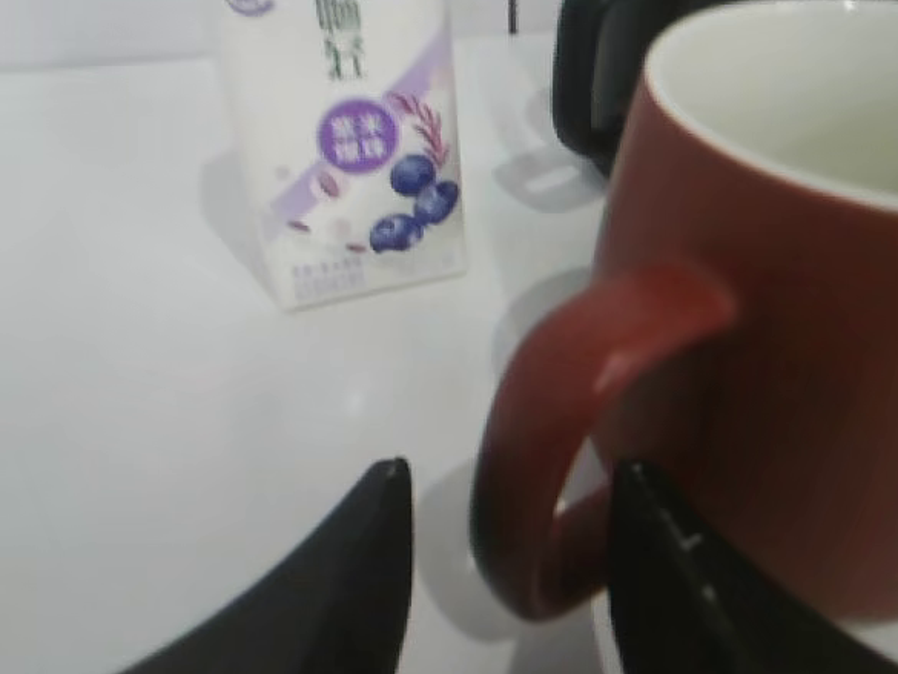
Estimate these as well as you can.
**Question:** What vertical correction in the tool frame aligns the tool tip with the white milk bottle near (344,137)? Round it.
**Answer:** up: 2 inches

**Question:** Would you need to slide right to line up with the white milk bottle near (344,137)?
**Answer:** no

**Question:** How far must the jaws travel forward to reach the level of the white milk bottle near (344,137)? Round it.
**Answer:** roughly 3 inches

